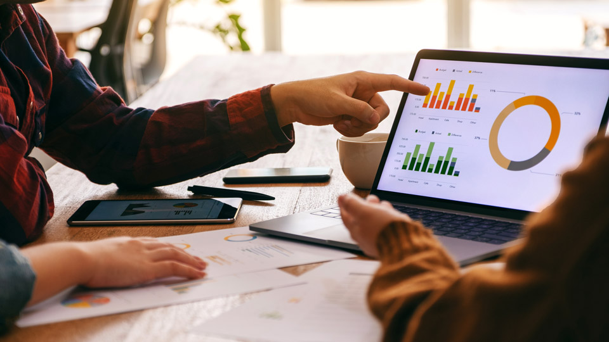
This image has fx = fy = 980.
further back: the white ceramic mug at [361, 157] or the laptop keyboard at [453, 224]:
white ceramic mug
depth to the stack of paper at [224, 277] (metres):
0.939
depth reading for the stylus pen at [229, 193] (metres):
1.205
distance camera to the shirt cuff at [257, 121] (metres):
1.203
range the stack of paper at [224, 277] to the laptop keyboard at [453, 224] (metres):
0.253
